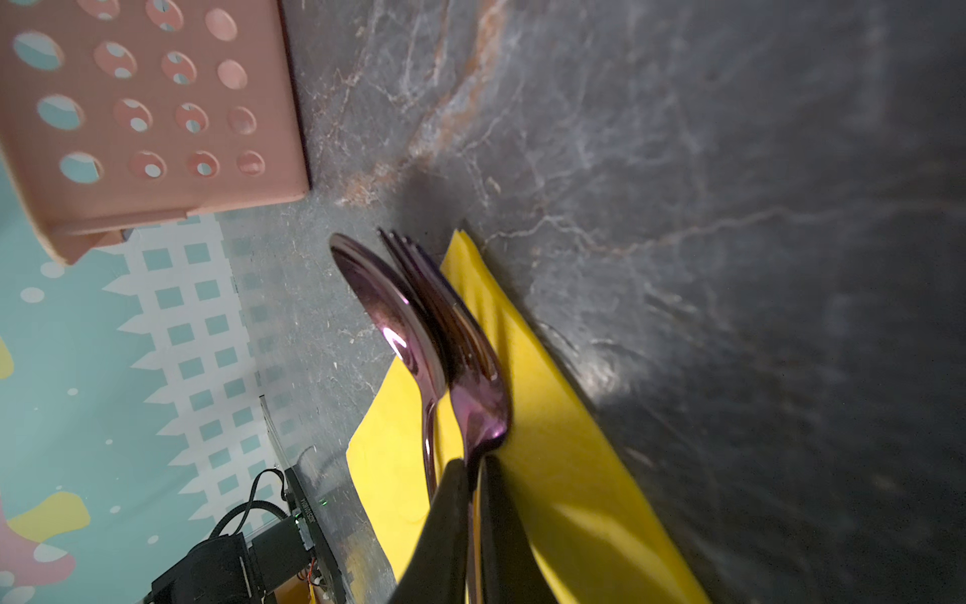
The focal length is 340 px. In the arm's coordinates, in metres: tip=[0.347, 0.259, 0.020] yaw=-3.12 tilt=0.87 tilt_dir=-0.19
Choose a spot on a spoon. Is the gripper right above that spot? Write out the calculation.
Spoon: at (404, 321)
Spot straight below the gripper: (470, 482)
Gap right in the image ≈ -0.015 m
Gap up in the image ≈ 0.043 m
Image right, in the arm's axes = (cos(yaw), sin(yaw)) = (cos(-3.12), sin(-3.12)) = (-1.000, -0.022)
Image up, in the arm's axes = (-sin(yaw), cos(yaw)) = (0.022, -1.000)
Move = gap right · image right + gap up · image up = -0.015 · (-1.000, -0.022) + 0.043 · (0.022, -1.000) = (0.016, -0.043) m
Goal = tip + move = (0.347, 0.259) + (0.016, -0.043) = (0.363, 0.216) m
Distance to move = √(0.016² + (-0.043)²) = 0.046 m
Lined up (within 0.02 m)? 0.046 ≥ 0.02, so no
